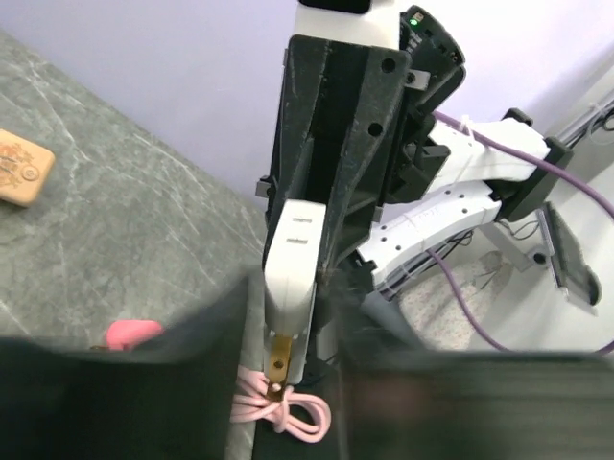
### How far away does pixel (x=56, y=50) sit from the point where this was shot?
~62.7cm

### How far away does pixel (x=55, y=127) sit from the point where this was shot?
~51.2cm

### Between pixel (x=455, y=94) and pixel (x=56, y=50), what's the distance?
~70.1cm

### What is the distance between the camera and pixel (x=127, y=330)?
~35.2cm

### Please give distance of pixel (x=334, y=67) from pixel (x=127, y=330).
~30.3cm

